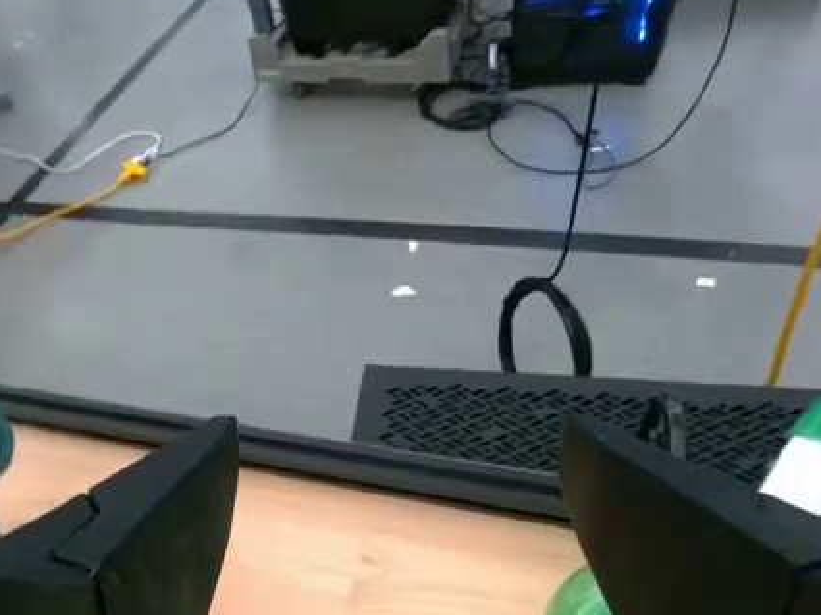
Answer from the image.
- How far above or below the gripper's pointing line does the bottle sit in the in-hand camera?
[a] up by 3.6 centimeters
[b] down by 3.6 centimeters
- b
